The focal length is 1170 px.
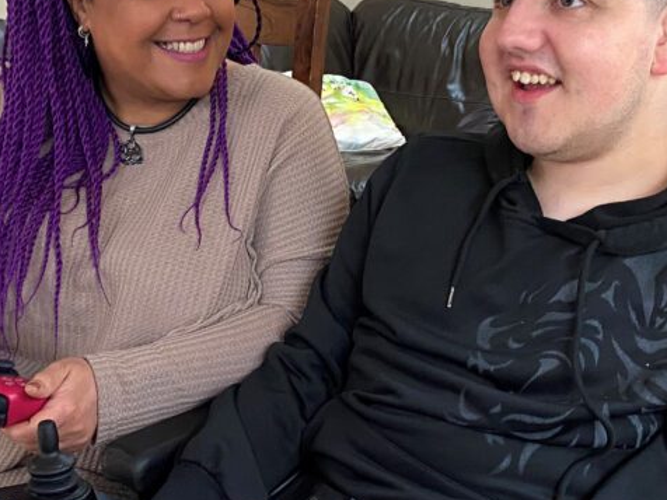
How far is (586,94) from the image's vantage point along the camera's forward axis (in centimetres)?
119

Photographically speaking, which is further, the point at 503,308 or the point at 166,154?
the point at 166,154

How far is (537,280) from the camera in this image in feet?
3.98

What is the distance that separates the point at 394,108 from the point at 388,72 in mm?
144

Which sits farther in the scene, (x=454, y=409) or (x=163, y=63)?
(x=163, y=63)

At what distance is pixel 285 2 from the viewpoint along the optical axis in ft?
7.80

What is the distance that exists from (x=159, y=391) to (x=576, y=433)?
0.48 meters

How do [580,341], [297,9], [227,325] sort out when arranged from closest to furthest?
[580,341]
[227,325]
[297,9]

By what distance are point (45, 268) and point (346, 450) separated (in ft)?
1.51

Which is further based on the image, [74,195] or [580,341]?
[74,195]

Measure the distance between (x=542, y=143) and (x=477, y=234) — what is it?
0.42ft

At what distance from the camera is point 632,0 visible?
1.18m

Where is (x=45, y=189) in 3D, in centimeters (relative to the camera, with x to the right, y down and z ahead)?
(-37, -8, 149)

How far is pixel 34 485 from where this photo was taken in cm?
119

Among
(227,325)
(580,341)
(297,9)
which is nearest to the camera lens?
(580,341)

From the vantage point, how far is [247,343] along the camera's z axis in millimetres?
1406

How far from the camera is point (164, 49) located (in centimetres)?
146

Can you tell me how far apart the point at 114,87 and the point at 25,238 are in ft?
0.77

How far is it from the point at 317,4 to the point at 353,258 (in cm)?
105

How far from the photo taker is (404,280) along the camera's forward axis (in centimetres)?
131

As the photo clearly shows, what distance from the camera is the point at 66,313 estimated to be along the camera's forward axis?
1.46 meters

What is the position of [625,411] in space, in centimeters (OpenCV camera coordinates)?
(28, 16, 113)

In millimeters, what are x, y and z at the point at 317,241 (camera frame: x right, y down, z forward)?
(-21, -11, 1496)
